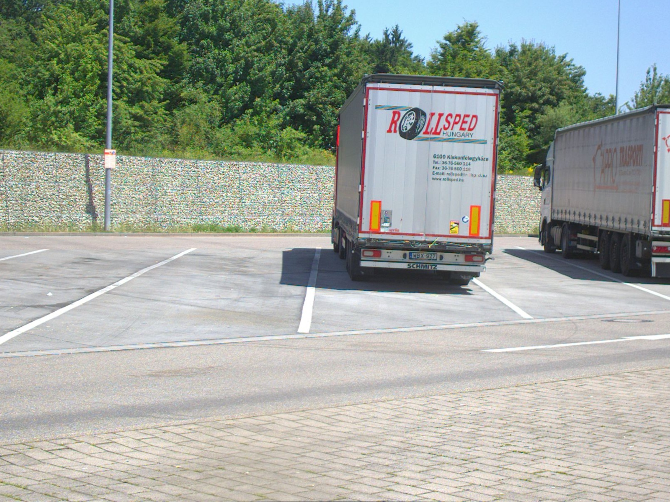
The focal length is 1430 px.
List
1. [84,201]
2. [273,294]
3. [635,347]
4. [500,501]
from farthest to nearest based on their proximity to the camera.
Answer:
[84,201], [273,294], [635,347], [500,501]

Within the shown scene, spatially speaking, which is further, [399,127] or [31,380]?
[399,127]

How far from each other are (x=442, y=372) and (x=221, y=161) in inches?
1532

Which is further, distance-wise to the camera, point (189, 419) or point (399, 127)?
point (399, 127)

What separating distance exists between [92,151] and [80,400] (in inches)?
1524

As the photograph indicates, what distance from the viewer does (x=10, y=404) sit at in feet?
37.0

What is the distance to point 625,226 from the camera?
36.1 m

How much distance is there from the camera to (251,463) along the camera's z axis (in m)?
8.01

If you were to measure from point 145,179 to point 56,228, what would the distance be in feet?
15.3

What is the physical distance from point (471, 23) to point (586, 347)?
2114 inches

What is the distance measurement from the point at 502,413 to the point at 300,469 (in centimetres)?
272

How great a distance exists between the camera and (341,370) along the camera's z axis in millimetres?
14413

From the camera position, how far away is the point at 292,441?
8.85m

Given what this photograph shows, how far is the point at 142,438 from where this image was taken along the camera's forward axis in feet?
28.5

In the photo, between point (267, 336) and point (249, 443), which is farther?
point (267, 336)

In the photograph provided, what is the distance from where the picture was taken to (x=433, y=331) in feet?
64.3

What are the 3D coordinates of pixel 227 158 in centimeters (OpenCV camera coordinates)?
(-408, -348, 5443)

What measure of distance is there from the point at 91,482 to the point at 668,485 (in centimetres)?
310

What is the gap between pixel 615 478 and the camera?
801cm

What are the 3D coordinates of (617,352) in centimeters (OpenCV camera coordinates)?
(324, 115, 1647)

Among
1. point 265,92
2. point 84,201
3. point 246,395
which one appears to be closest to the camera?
point 246,395

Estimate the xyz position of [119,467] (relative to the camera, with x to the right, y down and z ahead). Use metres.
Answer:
(-1.18, 1.17, 7.82)

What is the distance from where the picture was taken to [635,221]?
3514 cm
